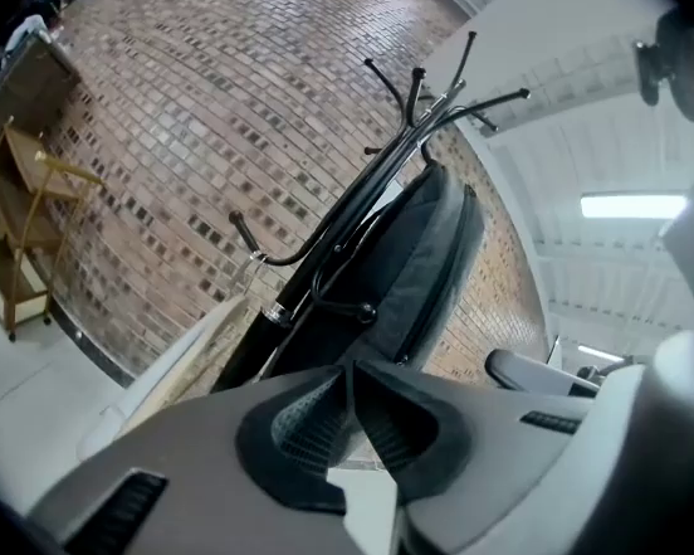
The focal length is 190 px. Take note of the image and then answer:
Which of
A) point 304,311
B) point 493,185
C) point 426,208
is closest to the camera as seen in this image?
point 426,208

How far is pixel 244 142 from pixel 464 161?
135.9cm

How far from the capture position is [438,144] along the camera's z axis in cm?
97.8

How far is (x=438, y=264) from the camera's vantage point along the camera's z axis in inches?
6.93

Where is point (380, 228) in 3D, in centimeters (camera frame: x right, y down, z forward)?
(4.1, -6.1, 22.9)

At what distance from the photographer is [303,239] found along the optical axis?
0.805 metres

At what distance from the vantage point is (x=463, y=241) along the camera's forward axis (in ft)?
0.591

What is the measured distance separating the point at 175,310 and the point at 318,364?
84.4cm

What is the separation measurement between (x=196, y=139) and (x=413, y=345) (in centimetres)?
103.5

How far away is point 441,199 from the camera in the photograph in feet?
0.618

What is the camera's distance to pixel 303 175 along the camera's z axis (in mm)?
758

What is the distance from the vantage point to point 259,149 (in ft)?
2.200

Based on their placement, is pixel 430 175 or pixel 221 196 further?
pixel 221 196

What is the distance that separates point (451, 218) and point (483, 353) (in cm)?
186.7

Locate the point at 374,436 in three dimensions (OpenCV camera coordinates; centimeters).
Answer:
(1.5, 8.6, 8.6)

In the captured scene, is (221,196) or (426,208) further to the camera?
(221,196)

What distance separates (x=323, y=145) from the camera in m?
0.761
